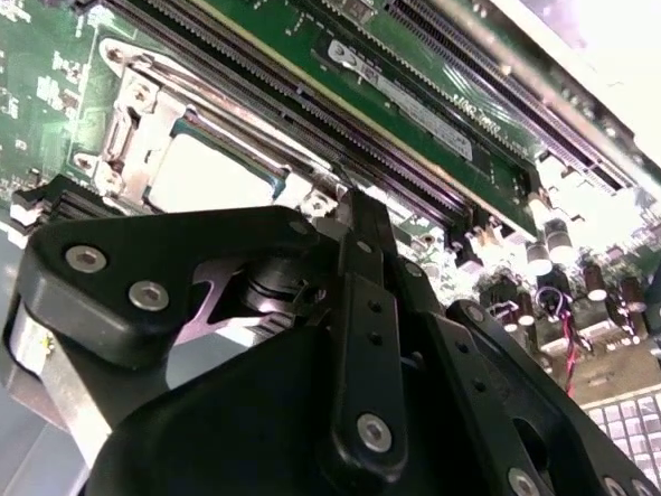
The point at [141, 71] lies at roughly 13.8 cm from the camera.
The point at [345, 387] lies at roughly 7.0 cm from the camera.
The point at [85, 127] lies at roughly 16.4 cm from the camera.
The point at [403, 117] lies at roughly 11.3 cm from the camera.
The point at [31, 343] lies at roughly 7.7 cm from the camera.
